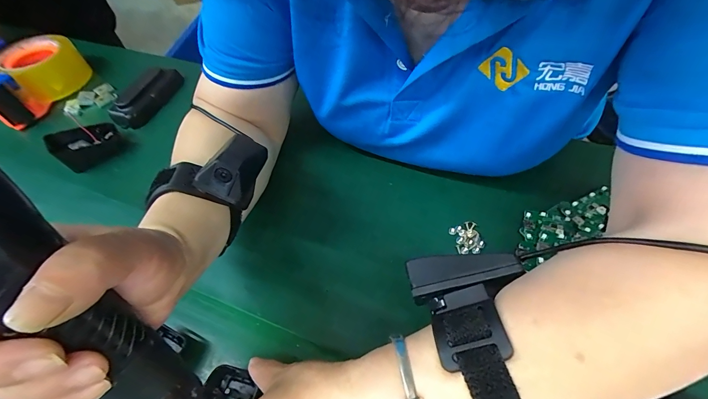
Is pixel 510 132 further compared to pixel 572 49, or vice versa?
pixel 510 132

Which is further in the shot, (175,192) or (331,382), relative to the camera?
(175,192)

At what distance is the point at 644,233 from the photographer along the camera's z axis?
162mm

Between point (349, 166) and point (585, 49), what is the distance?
0.241 metres

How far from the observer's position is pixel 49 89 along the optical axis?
0.463 meters

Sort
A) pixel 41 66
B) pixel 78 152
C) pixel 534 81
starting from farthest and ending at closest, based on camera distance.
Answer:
pixel 41 66, pixel 78 152, pixel 534 81

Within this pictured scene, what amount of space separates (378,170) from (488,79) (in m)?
0.165

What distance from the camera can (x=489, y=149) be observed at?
270mm

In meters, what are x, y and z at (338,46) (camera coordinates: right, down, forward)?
(-0.012, -0.117, 0.245)

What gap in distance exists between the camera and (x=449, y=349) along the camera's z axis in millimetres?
162

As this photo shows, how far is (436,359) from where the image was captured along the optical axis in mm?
162

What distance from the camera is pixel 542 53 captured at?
0.659 feet

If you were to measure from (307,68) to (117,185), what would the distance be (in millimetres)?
274

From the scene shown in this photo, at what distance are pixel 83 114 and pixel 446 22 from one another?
19.67 inches

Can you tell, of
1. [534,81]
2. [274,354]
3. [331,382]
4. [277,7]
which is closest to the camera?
[331,382]

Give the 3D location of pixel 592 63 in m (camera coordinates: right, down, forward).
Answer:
(0.140, -0.080, 0.188)

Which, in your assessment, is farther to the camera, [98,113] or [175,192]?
[98,113]

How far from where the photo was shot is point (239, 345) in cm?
27.4

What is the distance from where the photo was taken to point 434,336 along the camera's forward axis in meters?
0.170

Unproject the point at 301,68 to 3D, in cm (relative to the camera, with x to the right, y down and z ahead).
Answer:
(-4.5, -11.2, 27.3)

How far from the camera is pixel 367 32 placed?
23.6 cm

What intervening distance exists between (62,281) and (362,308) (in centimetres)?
20.4

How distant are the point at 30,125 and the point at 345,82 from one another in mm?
469
